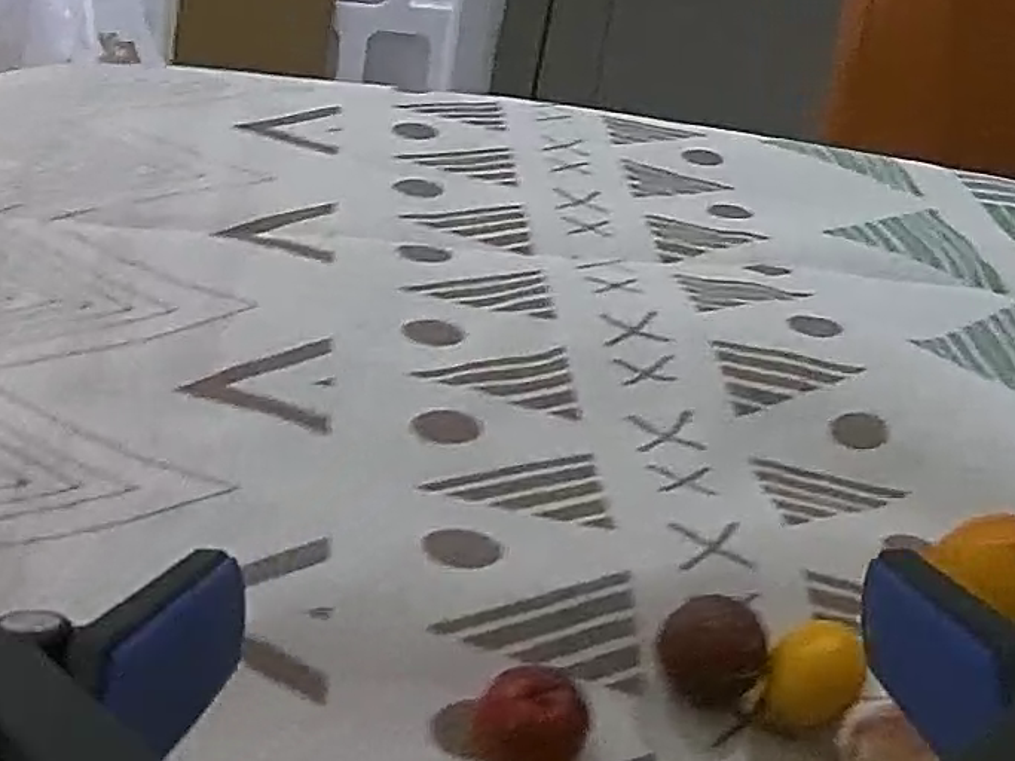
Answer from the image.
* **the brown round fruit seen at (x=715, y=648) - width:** 2.5 cm
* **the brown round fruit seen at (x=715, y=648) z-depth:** 23.0 cm
